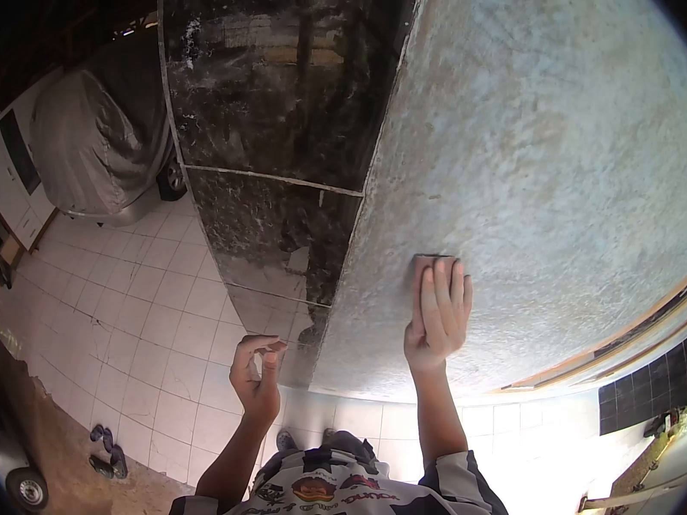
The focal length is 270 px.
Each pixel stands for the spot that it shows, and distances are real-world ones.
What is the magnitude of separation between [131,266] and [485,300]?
8.523ft

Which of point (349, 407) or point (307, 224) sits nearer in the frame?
point (307, 224)

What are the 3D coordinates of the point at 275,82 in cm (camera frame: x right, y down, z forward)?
(-5.2, -13.5, 16.6)

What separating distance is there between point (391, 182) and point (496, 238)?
14.5 cm

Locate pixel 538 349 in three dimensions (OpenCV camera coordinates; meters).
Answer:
(0.542, 0.251, 0.551)

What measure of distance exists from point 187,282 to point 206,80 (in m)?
2.04

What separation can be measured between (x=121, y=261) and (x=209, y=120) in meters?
2.53

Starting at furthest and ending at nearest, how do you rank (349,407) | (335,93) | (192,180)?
(349,407)
(192,180)
(335,93)

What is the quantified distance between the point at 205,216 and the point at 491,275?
389mm

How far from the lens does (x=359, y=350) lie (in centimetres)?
62.8

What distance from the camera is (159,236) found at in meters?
2.06

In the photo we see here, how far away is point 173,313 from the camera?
1674 mm

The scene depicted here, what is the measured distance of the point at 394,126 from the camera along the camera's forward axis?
18.8 cm

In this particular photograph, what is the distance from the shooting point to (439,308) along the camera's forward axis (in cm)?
29.9

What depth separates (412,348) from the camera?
334mm

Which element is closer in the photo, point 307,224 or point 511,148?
point 511,148

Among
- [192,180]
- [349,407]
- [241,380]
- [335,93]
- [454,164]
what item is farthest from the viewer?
[349,407]

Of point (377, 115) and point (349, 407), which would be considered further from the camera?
point (349, 407)

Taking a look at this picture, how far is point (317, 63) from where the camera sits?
15.2 centimetres

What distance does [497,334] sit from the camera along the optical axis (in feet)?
1.58

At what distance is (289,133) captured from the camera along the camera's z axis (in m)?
0.20

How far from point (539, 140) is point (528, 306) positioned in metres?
0.32

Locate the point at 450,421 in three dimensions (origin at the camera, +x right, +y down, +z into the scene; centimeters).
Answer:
(17.9, 27.2, 34.9)
